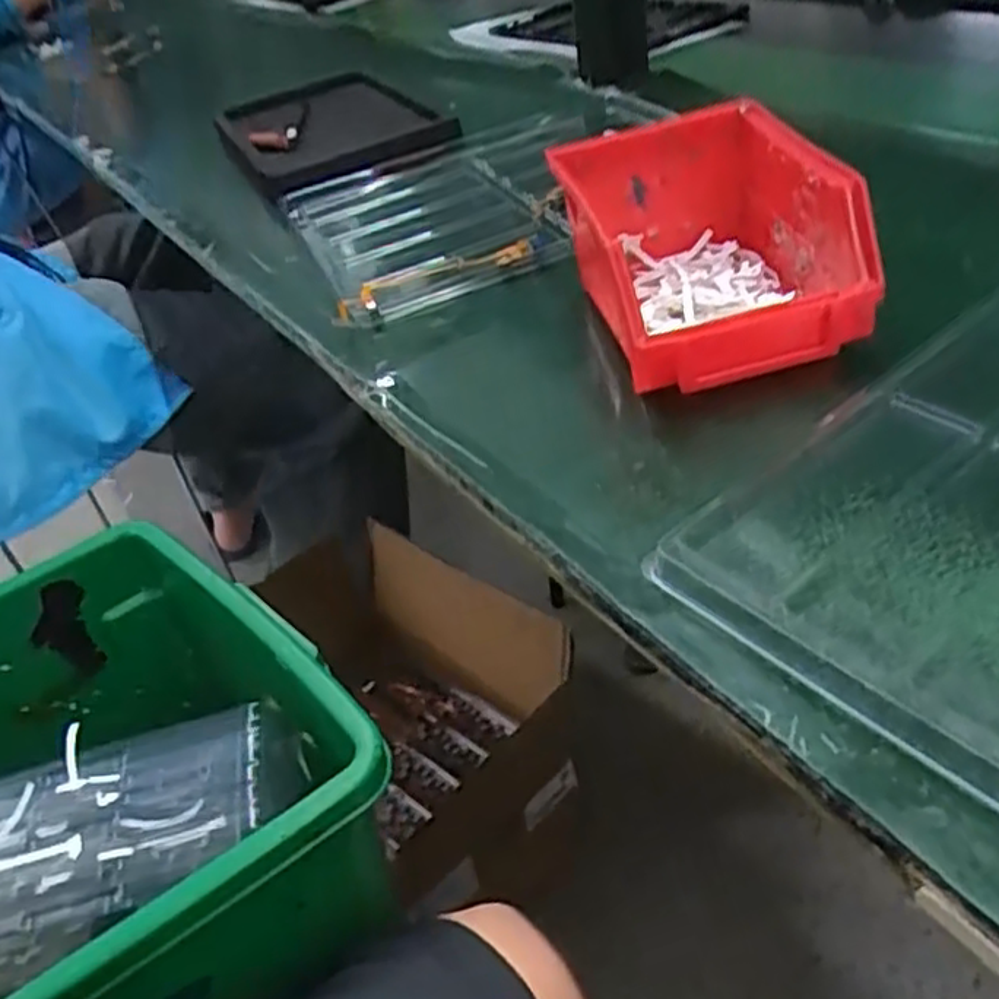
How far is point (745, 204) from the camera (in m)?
0.380
